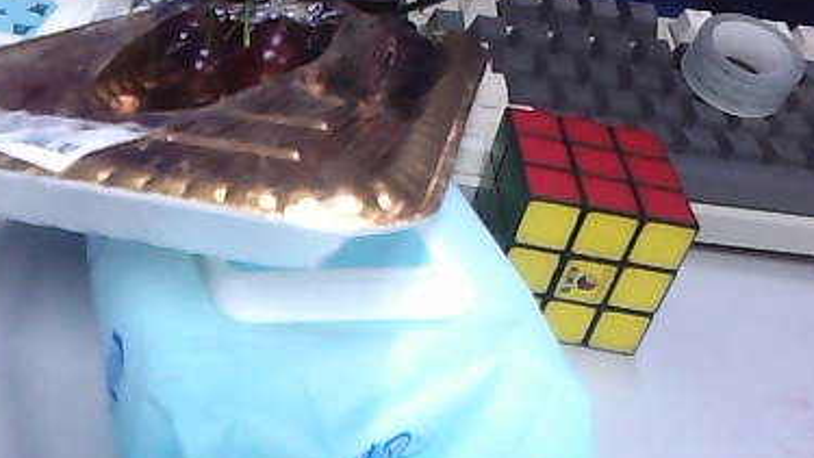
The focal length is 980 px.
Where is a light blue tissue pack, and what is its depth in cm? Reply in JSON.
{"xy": [265, 437], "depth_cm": 21.9}
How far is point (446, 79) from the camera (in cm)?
30.5
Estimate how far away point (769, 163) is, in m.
0.401
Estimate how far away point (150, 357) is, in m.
0.227
